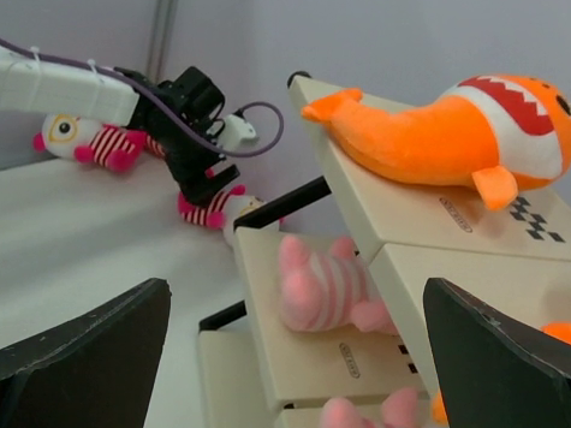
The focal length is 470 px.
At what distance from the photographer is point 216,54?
948 millimetres

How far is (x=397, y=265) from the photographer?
0.885 ft

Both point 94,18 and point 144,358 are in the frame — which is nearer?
point 144,358

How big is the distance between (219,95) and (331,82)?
207 mm

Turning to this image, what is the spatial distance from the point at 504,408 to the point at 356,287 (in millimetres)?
377

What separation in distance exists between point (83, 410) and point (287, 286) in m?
0.35

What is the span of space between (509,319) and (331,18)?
0.75 m

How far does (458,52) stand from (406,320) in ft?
1.75

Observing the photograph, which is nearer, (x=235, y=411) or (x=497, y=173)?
(x=497, y=173)

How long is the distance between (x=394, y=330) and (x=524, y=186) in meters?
0.18

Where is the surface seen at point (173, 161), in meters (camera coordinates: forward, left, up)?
(0.757, 0.176, 0.082)

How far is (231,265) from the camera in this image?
85.0 cm

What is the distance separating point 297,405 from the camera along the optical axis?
1.363ft

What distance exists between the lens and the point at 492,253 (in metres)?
0.32

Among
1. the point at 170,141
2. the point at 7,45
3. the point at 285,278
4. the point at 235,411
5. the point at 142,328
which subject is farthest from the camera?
the point at 170,141

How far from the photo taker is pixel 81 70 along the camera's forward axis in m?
0.56

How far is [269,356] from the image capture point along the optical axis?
17.33 inches

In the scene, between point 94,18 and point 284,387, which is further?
point 94,18

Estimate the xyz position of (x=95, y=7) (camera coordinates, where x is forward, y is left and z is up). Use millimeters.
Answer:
(886, 349, 379)

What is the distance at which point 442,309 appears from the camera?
0.13 m

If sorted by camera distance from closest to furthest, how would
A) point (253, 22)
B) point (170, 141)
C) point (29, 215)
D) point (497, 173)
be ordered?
point (497, 173) → point (170, 141) → point (29, 215) → point (253, 22)

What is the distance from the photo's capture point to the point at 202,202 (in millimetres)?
831

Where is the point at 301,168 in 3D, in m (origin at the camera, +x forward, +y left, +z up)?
(0.897, -0.030, 0.085)
